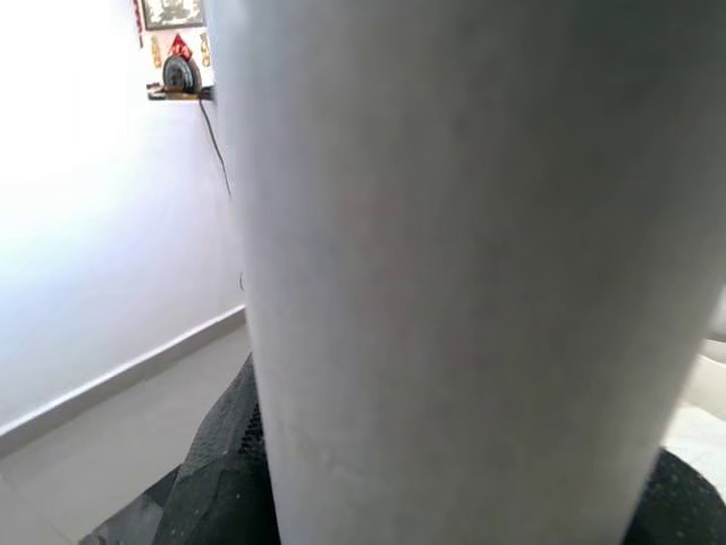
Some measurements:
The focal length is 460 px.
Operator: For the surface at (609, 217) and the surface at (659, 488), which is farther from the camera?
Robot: The surface at (659, 488)
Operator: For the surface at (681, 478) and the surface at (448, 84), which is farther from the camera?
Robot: The surface at (681, 478)
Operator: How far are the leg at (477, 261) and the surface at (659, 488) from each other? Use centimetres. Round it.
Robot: Roughly 5cm
